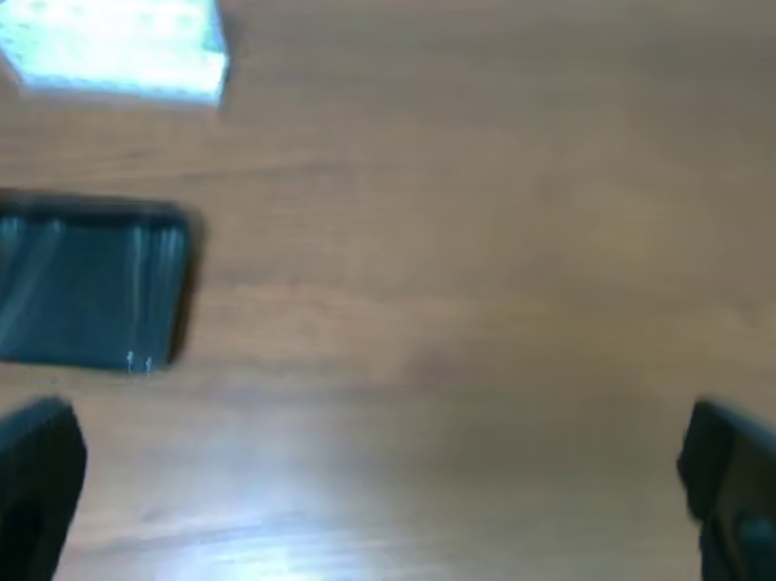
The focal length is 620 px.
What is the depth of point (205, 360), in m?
0.47
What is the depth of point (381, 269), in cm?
50.3
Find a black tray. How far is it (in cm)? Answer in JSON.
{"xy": [61, 271], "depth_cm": 48.5}
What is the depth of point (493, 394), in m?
0.47
